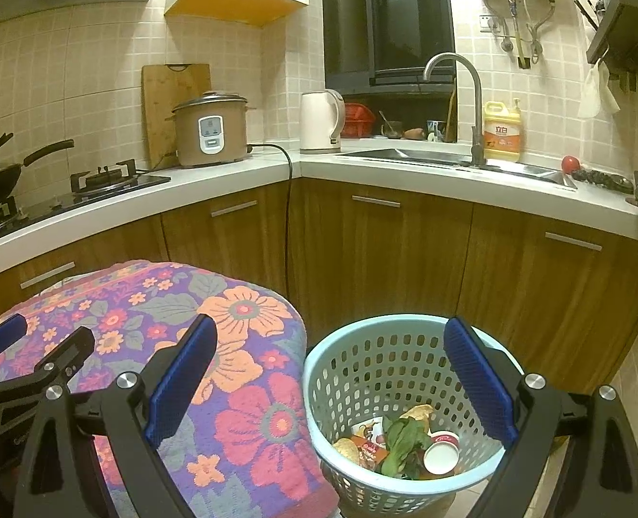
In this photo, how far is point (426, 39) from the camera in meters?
0.985

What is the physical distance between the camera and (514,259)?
555 millimetres

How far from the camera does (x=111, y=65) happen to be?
73.8 cm

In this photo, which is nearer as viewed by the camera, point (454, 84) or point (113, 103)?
point (113, 103)

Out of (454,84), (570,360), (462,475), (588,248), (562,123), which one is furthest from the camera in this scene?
(454,84)

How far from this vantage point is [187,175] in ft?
2.411

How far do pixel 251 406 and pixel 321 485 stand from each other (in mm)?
87

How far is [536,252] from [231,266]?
75.8cm

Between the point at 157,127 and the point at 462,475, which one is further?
the point at 157,127

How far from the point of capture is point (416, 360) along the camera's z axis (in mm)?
421

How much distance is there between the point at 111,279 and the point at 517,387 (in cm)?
55.0

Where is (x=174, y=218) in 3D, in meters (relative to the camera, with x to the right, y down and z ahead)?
(-0.336, -0.090, 0.626)

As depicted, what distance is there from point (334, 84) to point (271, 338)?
1461 millimetres

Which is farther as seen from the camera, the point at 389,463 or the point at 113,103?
the point at 113,103

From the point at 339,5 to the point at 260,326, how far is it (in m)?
1.721

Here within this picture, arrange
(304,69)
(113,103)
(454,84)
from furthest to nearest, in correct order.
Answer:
(304,69)
(454,84)
(113,103)

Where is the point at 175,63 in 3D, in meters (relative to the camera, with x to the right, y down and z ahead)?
(-0.615, -0.801, 0.931)

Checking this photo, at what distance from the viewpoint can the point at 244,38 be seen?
3.643 feet

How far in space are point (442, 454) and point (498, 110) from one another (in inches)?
41.84

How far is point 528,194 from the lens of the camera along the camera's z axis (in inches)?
18.86

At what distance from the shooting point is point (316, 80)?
1.301 m

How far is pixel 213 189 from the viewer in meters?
0.673

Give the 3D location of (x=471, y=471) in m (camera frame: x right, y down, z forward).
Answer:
(0.127, 0.187, 0.182)
